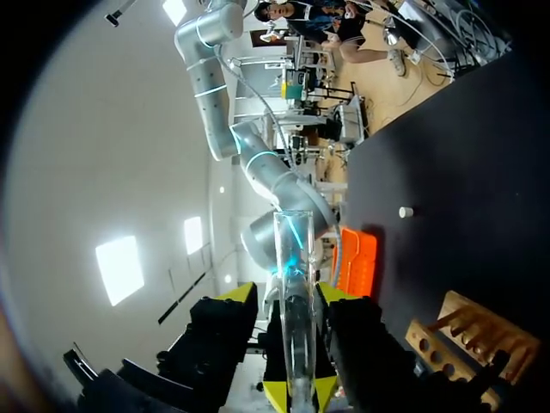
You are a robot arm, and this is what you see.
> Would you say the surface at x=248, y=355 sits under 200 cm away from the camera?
No.
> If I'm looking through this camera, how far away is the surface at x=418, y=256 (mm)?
About 285 mm.
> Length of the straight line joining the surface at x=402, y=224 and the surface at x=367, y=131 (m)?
About 1.951 m.
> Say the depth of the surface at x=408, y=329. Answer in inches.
About 7.2 in.
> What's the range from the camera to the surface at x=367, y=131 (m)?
About 1.844 m.
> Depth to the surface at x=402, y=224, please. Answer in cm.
About 34.6 cm.
